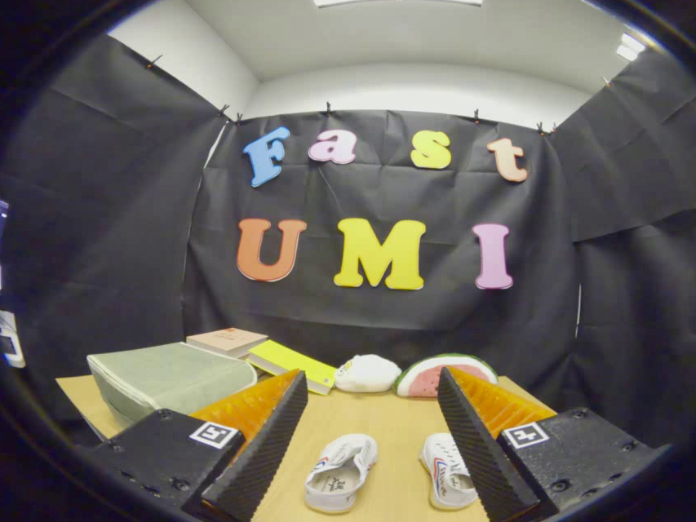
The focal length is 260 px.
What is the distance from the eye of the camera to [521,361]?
83.4cm

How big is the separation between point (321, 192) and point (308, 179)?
0.111 metres

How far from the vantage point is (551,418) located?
0.185 feet

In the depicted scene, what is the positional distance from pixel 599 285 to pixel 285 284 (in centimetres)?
130.7

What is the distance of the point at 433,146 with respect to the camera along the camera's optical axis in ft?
3.502

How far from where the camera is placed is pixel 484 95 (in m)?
1.151

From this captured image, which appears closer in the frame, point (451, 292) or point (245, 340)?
point (245, 340)

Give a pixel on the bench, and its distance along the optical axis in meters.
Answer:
(386, 421), 0.457 meters

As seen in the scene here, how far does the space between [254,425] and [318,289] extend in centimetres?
94.9

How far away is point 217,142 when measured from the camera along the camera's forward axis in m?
1.247

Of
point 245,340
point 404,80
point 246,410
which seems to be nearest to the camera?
point 246,410

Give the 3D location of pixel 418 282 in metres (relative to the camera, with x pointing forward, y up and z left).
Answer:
(0.970, -0.094, -0.264)

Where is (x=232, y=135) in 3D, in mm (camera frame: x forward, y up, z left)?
(1283, 845, 713)

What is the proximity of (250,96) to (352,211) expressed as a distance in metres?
1.662

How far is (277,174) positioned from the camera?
3.896 feet

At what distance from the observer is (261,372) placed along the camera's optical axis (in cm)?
70.1

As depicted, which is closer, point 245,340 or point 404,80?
point 245,340

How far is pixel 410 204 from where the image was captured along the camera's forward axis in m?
1.034
